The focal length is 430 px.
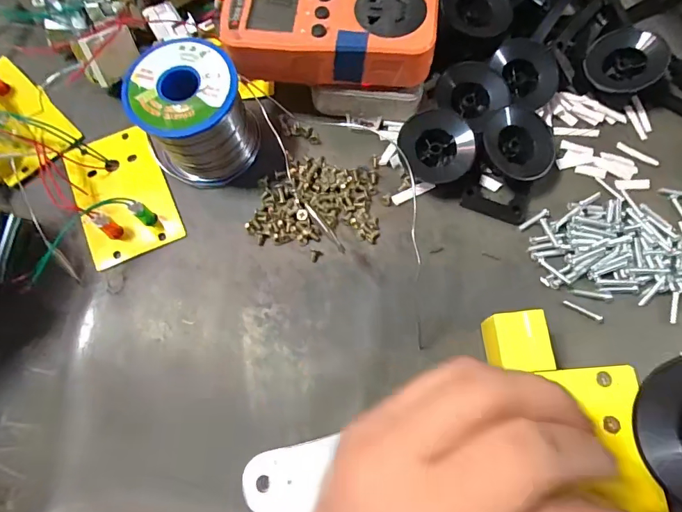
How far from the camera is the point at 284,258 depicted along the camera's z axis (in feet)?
0.91

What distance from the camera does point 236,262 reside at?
0.28m

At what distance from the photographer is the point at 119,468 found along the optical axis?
0.23m

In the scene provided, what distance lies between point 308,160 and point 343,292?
95 millimetres

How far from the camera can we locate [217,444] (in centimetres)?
23.9

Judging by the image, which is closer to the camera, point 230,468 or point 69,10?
point 230,468

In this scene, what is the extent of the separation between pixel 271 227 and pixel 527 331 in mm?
163

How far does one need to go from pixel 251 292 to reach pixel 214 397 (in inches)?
2.56

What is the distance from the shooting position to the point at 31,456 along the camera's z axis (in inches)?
9.74

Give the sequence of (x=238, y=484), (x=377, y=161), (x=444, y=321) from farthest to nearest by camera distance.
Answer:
1. (x=377, y=161)
2. (x=444, y=321)
3. (x=238, y=484)

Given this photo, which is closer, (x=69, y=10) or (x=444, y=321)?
(x=444, y=321)

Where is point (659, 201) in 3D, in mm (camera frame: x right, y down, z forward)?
(209, -36, 281)

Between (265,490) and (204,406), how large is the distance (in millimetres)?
57

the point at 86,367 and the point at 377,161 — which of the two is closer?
the point at 86,367

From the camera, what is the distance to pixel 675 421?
142mm

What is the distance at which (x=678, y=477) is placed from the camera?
13.6cm

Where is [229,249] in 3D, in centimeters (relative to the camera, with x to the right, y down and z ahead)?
(-7.3, -0.4, 28.1)

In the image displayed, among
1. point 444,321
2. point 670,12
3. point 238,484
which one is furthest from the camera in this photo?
point 670,12

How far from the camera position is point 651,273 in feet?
0.86

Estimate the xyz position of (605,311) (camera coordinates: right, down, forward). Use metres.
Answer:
(0.160, 0.033, 0.259)

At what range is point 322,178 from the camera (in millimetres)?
285

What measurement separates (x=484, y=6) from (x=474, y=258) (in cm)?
17.4

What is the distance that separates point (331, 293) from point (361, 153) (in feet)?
0.33
